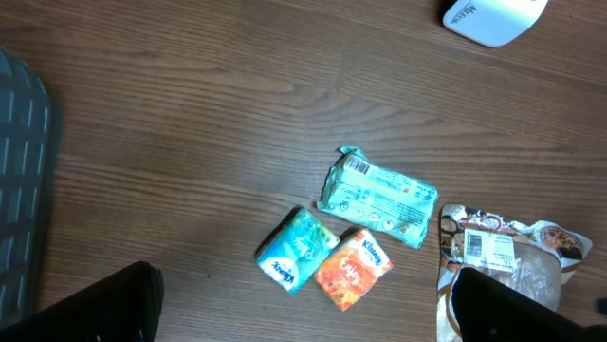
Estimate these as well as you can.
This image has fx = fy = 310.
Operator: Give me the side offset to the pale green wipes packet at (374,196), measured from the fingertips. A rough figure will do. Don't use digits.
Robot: right: seventy-four millimetres
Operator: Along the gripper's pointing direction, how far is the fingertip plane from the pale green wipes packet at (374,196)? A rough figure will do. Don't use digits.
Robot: two hundred fourteen millimetres
